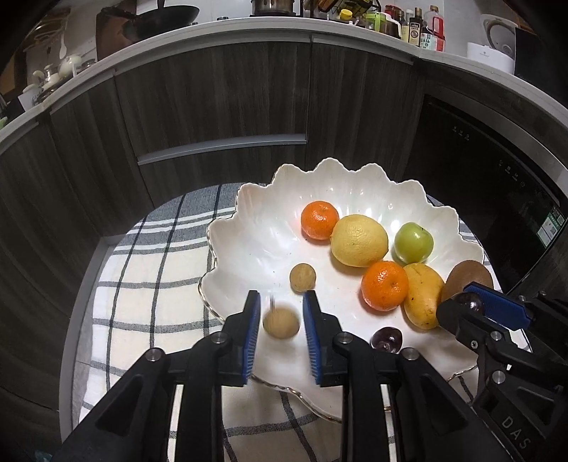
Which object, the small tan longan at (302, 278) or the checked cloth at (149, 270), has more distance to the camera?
the checked cloth
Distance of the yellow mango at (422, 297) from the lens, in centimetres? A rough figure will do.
approx. 17 cm
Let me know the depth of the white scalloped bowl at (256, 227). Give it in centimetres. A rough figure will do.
approx. 23 cm
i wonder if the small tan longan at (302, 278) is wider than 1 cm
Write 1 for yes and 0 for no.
1
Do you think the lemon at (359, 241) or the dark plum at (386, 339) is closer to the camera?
the dark plum
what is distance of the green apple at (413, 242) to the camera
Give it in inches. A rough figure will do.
approx. 8 in
